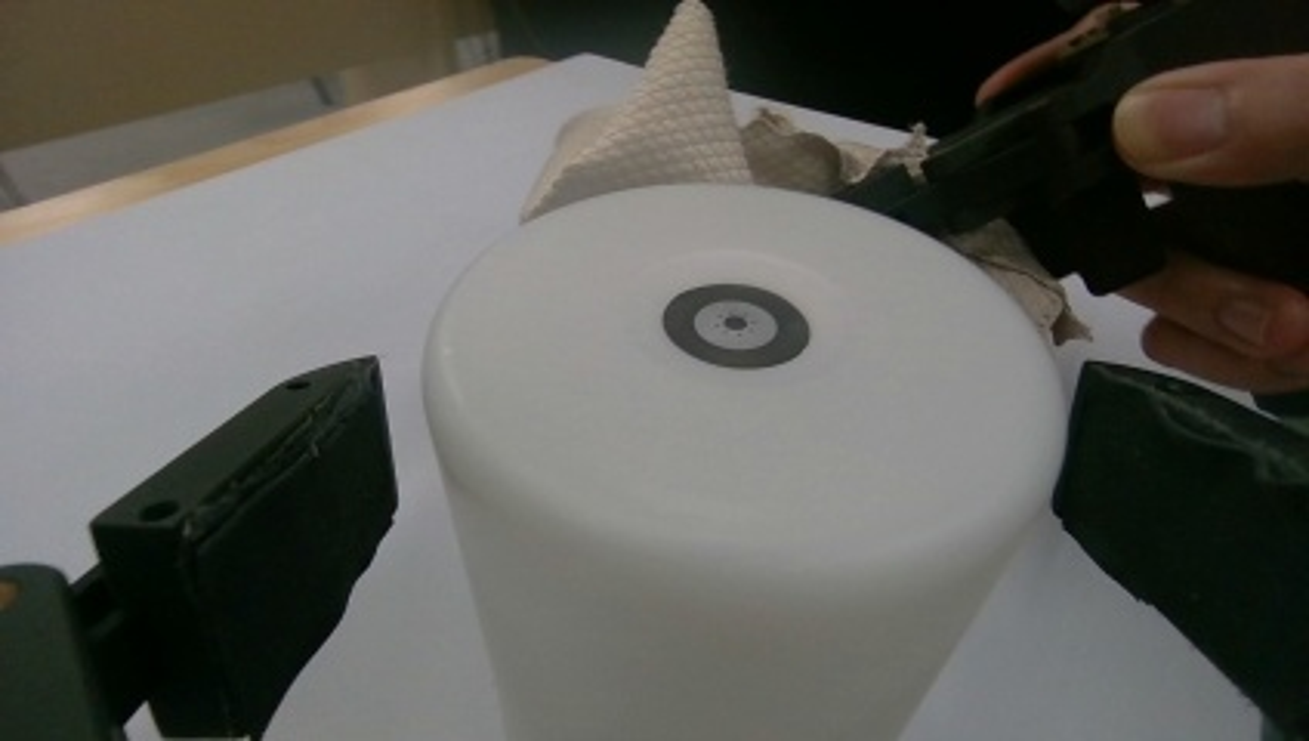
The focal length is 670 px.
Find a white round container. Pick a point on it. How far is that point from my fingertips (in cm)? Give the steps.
Where the fingertips would meet: pixel (714, 383), depth ≈ 11.2 cm
White round container: pixel (748, 409), depth ≈ 6.8 cm
Forward = object depth - fingertip depth = 6.8 - 11.2 = -4.4 cm
Right of the fingertips ≈ 0.0 cm
Down from the fingertips ≈ 0.2 cm
Total distance = sqrt(forward^2 + right^2 + down^2) = sqrt((-4.4)^2 + 0.0^2 + 0.2^2) = 4.4 cm
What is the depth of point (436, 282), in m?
0.310
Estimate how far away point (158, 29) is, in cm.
131.1
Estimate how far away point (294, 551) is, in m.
0.068
